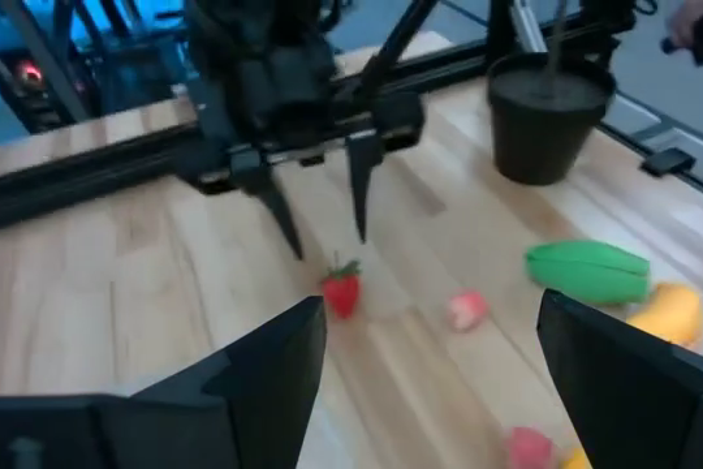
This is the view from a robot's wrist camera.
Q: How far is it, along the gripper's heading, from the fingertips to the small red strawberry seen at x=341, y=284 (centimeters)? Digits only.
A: 20.3
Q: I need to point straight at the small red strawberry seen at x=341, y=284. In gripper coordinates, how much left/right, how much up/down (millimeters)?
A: left 49, down 91
